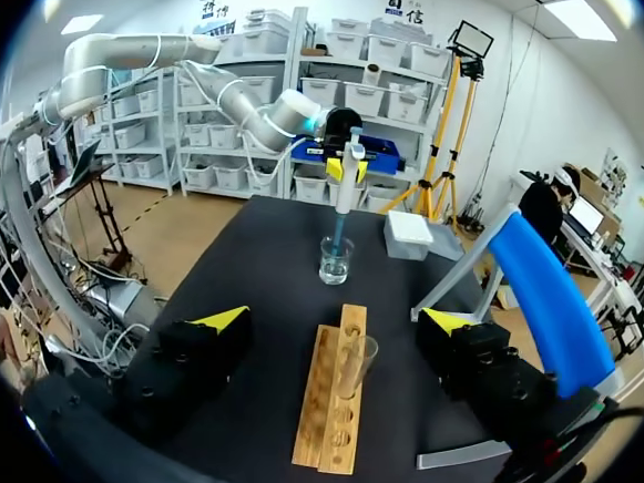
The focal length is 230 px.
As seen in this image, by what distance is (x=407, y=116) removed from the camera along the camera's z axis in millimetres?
1478

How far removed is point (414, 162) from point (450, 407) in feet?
7.174

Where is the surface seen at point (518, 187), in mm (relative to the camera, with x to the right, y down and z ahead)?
(2035, -532, 1749)

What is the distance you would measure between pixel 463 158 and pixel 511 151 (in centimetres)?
66.0

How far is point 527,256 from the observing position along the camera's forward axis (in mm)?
200

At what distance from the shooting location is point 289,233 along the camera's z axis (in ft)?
2.004

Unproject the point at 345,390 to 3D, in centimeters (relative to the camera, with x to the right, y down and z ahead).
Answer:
(2.2, 15.8, 21.0)

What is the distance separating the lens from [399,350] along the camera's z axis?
14.22 inches

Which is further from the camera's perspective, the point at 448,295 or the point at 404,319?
the point at 448,295

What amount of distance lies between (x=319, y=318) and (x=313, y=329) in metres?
0.027

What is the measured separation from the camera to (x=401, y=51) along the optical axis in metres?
1.199

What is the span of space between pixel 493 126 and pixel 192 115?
3341mm

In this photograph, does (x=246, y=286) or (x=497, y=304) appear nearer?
(x=246, y=286)

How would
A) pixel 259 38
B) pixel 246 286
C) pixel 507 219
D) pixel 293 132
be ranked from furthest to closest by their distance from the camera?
pixel 259 38 > pixel 293 132 > pixel 246 286 > pixel 507 219

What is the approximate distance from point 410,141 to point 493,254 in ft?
6.990

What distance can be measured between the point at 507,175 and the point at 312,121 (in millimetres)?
2617

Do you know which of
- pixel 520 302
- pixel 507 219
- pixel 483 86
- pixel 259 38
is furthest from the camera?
pixel 483 86

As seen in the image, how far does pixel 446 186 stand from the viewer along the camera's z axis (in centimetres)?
177.0

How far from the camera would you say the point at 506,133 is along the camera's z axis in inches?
67.39

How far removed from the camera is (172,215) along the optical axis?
1934 millimetres

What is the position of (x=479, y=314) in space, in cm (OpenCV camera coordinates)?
(31.5, 15.3, 37.9)

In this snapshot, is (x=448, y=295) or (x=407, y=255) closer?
(x=448, y=295)

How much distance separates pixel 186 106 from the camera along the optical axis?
64.90 inches
